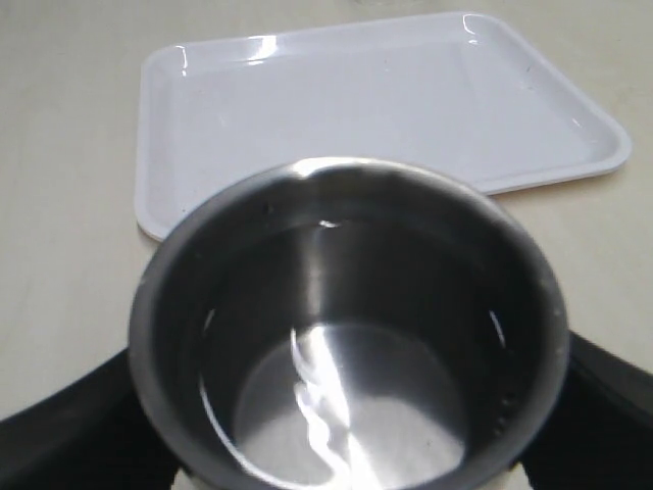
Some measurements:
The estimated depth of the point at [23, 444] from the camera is 0.07m.
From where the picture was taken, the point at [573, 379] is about 0.08m away.
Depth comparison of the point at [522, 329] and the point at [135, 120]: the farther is the point at [135, 120].
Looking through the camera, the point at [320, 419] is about 0.11m away.
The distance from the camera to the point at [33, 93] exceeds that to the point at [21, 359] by 0.14m.
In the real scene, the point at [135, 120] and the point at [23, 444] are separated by 0.27m, point to point.
